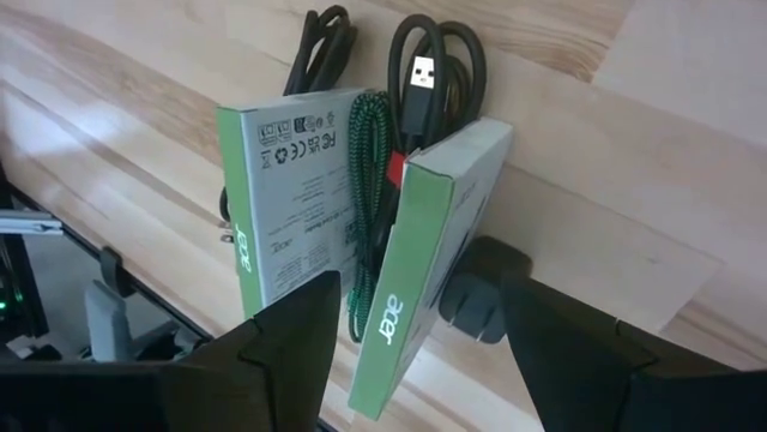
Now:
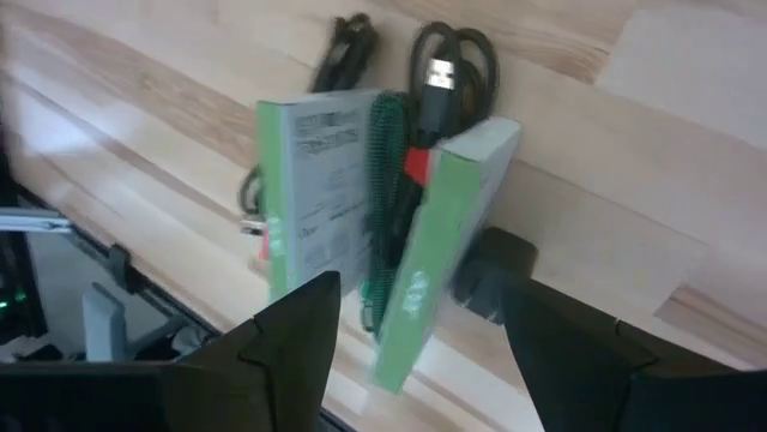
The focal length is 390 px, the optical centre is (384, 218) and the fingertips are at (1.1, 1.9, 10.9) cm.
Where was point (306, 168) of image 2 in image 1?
[274, 178]
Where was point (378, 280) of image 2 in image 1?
[363, 290]
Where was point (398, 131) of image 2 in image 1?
[379, 134]
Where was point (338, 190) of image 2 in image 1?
[315, 199]
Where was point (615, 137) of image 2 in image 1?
[615, 140]
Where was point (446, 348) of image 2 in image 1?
[437, 360]
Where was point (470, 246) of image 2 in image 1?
[458, 258]
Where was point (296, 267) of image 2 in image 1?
[267, 282]
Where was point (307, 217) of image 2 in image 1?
[278, 231]
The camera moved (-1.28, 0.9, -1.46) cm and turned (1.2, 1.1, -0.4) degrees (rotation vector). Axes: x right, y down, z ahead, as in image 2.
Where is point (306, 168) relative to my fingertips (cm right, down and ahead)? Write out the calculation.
Match in image 1: (274, 178)
Lens distortion: small
Without the rotation = (274, 178) rotated by (-1.2, -1.1, 0.4) degrees = (266, 185)
Parallax in x = 266 - 306 = -40 px
Pixels from centre = 266 - 384 = -118 px
Depth = (focal length * move right - pixels from centre * move ahead) / parallax = (390 * (-1.28) - (-118) * (-1.46)) / (-40) = (-499.2 - 172.28) / (-40) = -671.48 / (-40) = 16.8 cm
Right of the camera = (x - centre x) * depth / focal length = (306 - 384) * 16.8 / 390 = -3.4 cm
Down from the camera = (y - centre y) * depth / focal length = (168 - 218) * 16.8 / 390 = -2.2 cm
Offset = (right, down, depth) - fingertips = (-3.4, -2.2, 16.8) - (1.1, 1.9, 10.9) = (-4.5, -4.1, 5.9) cm
Between the fingers? no
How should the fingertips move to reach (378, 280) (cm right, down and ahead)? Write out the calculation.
Match in image 1: (363, 290)
Lens distortion: small
Without the rotation = (363, 290) rotated by (-1.2, -1.1, 0.4) degrees = (355, 298)
Parallax in x = 355 - 378 = -23 px
Pixels from centre = 355 - 384 = -29 px
Depth = (focal length * move right - pixels from centre * move ahead) / parallax = (390 * (-1.28) - (-29) * (-1.46)) / (-23) = (-499.2 - 42.34) / (-23) = -541.54 / (-23) = 23.5 cm
Right of the camera = (x - centre x) * depth / focal length = (378 - 384) * 23.5 / 390 = -0.4 cm
Down from the camera = (y - centre y) * depth / focal length = (280 - 218) * 23.5 / 390 = 3.7 cm
Offset = (right, down, depth) - fingertips = (-0.4, 3.7, 23.5) - (1.1, 1.9, 10.9) = (-1.5, 1.8, 12.6) cm
Between the fingers? no
